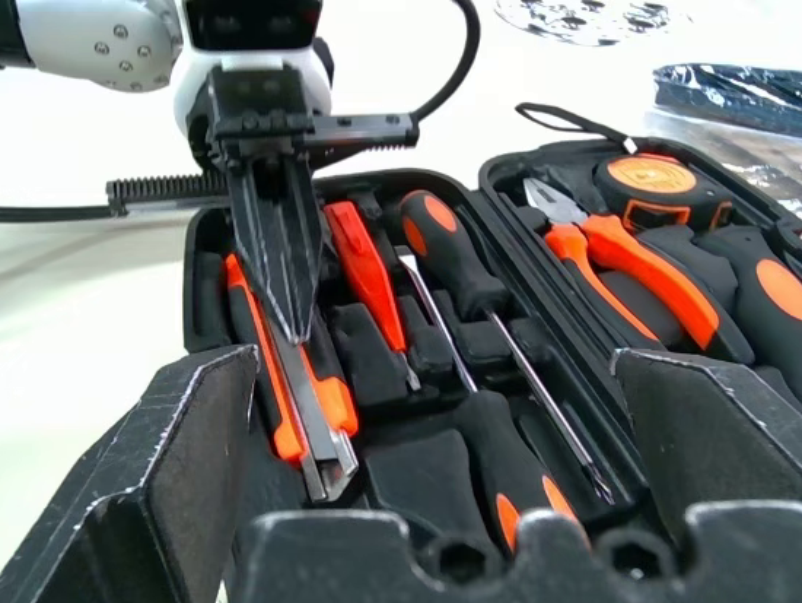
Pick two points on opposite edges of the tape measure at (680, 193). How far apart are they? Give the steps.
Physical size ≈ 6.6 cm
Endpoints: (601, 193), (729, 193)
Size in the image = 729 - 601 = 128 px
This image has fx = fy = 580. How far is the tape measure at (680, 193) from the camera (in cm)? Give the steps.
Depth = focal length * physical size / size in the image = 580 * 6.6 / 128 = 29.9 cm
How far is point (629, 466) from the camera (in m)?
0.19
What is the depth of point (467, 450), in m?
0.19
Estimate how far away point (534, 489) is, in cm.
18.3
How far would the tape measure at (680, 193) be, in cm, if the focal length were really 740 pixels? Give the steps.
Depth = focal length * physical size / size in the image = 740 * 6.6 / 128 = 38.2 cm
